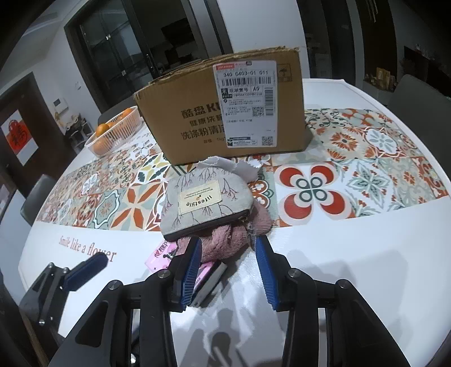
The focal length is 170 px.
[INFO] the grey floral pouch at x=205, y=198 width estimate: 97 mm
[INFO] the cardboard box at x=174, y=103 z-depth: 208 mm
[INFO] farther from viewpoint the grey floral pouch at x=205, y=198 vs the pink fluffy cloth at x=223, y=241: the grey floral pouch
